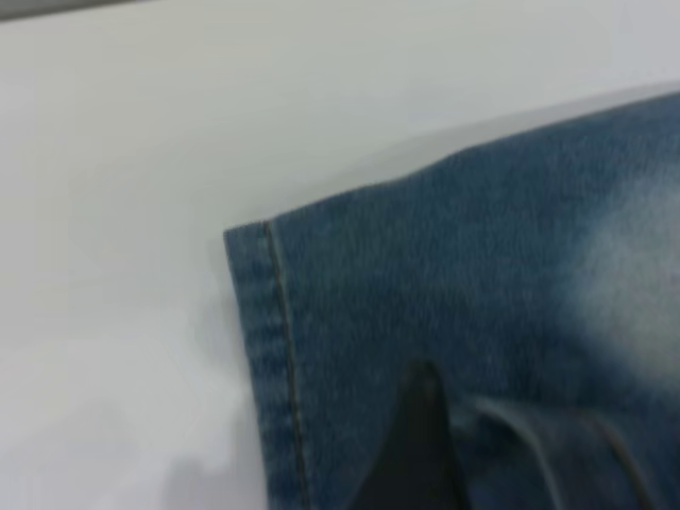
The stitched leg hem at [277, 350] appears at a camera distance of nine inches.
Pixel [374, 211] appears at a camera distance of nine inches.
Pixel [584, 48] appears at a camera distance of eleven inches.
Pixel [259, 188] appears at a camera distance of ten inches.
Pixel [249, 286] appears at a camera distance of nine inches.
